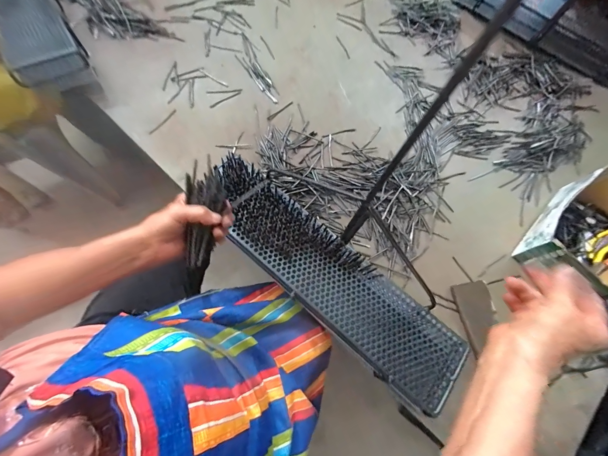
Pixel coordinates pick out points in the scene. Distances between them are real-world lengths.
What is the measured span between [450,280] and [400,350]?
234 millimetres

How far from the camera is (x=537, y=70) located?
838mm

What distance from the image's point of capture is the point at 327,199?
25.56 inches

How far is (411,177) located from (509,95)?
45.8 cm

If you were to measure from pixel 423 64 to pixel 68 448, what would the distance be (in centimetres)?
106.5

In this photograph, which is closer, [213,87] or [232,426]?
[232,426]

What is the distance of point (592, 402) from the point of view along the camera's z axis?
0.537 m

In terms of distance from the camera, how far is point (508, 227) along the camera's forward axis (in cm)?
67.2

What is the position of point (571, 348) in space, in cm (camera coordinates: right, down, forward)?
(24.2, 10.9, 24.0)

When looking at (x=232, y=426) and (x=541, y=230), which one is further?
(x=541, y=230)

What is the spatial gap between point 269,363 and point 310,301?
0.141m

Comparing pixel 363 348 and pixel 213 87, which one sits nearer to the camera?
pixel 363 348

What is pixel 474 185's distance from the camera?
2.359 feet

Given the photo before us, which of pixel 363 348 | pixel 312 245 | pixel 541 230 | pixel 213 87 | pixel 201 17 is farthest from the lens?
pixel 201 17

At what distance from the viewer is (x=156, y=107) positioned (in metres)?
0.719

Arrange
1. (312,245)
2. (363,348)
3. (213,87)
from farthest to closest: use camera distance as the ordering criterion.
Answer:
(213,87) → (312,245) → (363,348)

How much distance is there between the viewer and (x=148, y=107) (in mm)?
726

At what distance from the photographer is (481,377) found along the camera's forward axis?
0.264m

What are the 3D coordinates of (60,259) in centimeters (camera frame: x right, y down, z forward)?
(-30.8, 3.9, 33.4)

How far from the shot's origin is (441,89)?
2.616 feet

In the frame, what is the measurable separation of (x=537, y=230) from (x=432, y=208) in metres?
0.225

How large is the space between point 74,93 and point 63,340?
0.776 meters

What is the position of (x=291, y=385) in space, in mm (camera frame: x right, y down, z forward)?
(-23, 296, 496)
